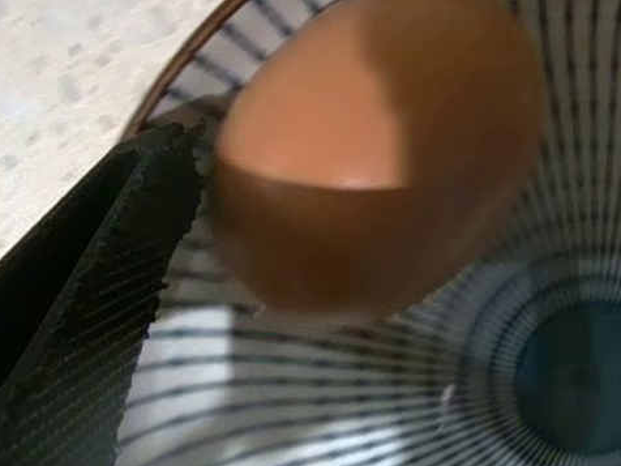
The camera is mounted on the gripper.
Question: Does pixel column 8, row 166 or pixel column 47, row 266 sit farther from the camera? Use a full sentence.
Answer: As for pixel column 8, row 166 and pixel column 47, row 266, the farther away is pixel column 8, row 166.

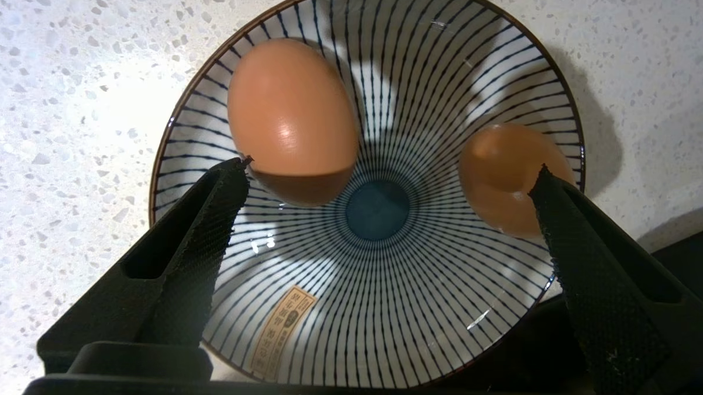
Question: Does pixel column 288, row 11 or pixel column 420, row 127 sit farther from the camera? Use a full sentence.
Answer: As for pixel column 288, row 11 and pixel column 420, row 127, the farther away is pixel column 420, row 127.

